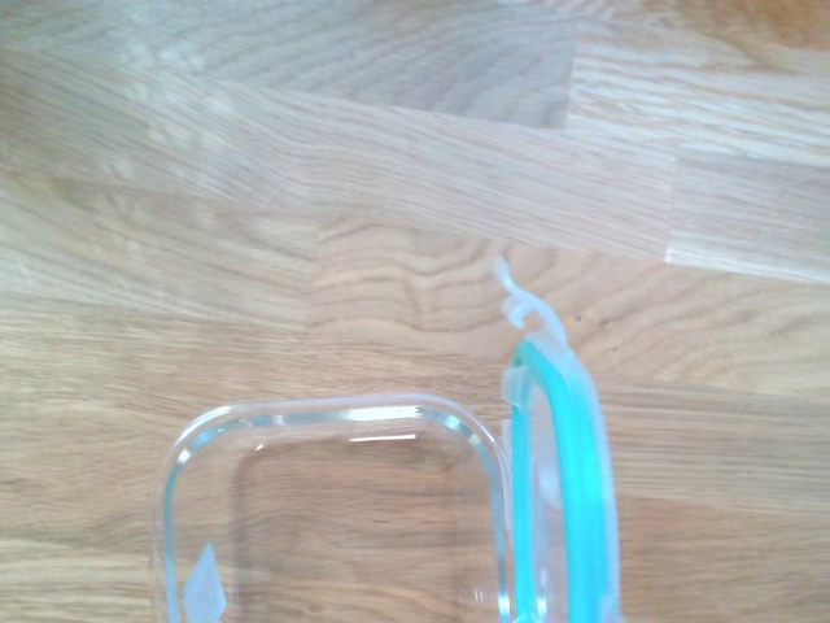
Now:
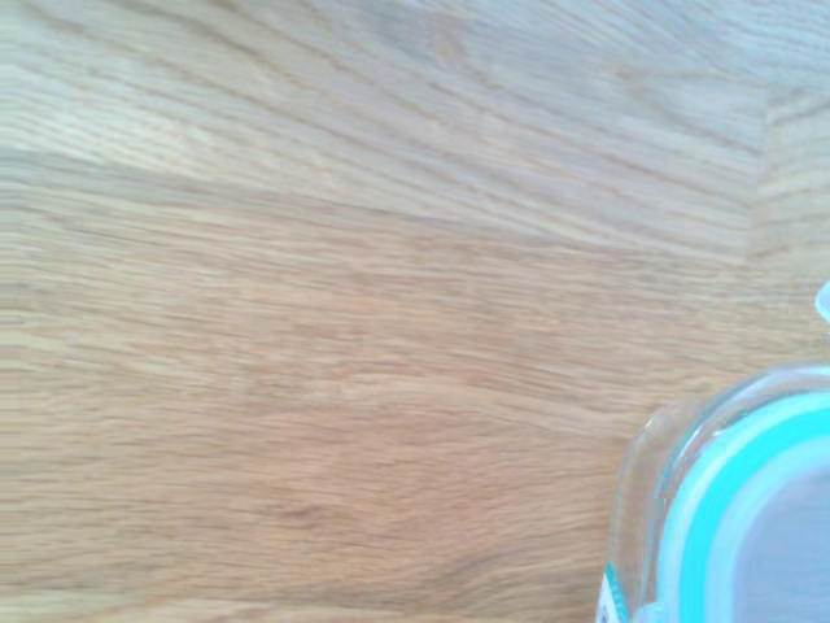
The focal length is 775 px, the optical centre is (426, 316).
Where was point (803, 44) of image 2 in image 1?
[344, 190]
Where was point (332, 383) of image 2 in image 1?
[31, 404]
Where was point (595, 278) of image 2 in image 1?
[202, 340]
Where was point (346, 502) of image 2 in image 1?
[38, 477]
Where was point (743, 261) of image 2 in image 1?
[303, 328]
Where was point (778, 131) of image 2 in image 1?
[326, 246]
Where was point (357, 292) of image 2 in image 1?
[47, 349]
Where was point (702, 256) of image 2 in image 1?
[274, 325]
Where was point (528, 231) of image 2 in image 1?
[157, 311]
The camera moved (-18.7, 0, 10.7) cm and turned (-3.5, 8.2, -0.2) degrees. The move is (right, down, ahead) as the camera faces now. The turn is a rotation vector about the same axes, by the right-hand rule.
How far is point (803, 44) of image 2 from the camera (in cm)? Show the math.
Same point in image 1: (344, 190)
Lens distortion: small
Without the rotation = (344, 190) rotated by (3.5, -8.2, 0.2) degrees = (228, 136)
Shift in x = 228 - 803 = -575 px
Pixels from centre = 228 - 426 = -198 px
Depth = (focal length * move right - pixels from centre * move ahead) / shift = (775 * (-18.7) - (-198) * 10.7) / (-575) = (-14492.5 - (-2118.6)) / (-575) = -12373.9 / (-575) = 21.5 cm
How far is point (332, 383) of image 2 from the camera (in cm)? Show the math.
Same point in image 1: (31, 404)
Lens distortion: small
Without the rotation = (31, 404) rotated by (3.5, -8.2, 0.2) degrees = (-118, 360)
Shift in x = -118 - 332 = -450 px
Pixels from centre = -118 - 426 = -544 px
Depth = (focal length * move right - pixels from centre * move ahead) / shift = (775 * (-18.7) - (-544) * 10.7) / (-450) = (-14492.5 - (-5820.8)) / (-450) = -8671.7 / (-450) = 19.3 cm
